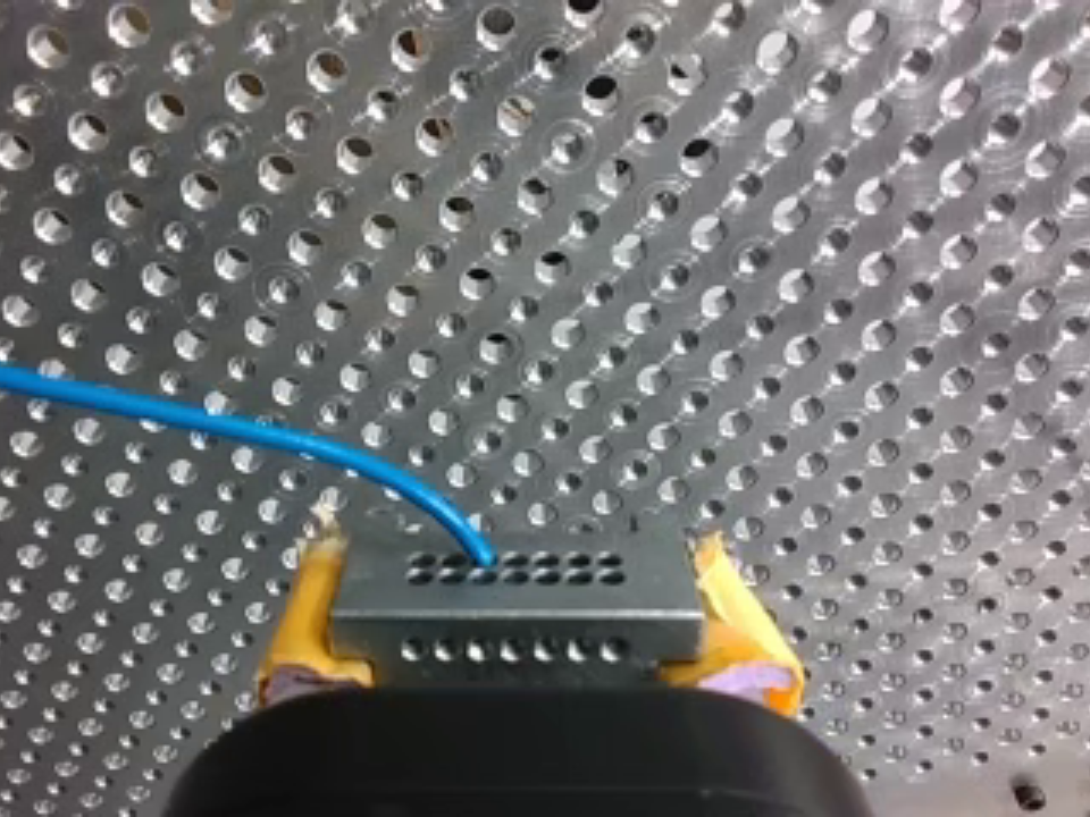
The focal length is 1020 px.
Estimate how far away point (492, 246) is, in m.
0.261
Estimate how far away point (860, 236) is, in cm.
25.8
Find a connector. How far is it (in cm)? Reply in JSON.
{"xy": [519, 590], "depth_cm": 11.6}
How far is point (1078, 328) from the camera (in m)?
0.274
